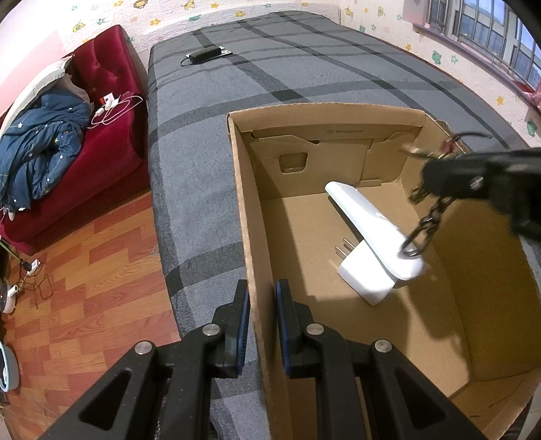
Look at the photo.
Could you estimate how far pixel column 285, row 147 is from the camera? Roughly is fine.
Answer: About 0.21 metres
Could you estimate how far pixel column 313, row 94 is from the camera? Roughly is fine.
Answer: About 0.42 metres
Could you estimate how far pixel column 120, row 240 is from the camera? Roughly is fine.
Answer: About 0.91 metres
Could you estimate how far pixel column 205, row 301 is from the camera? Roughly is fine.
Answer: About 0.20 metres
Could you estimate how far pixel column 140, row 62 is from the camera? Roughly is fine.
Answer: About 1.05 metres
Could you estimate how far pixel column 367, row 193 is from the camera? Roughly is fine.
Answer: About 0.26 metres
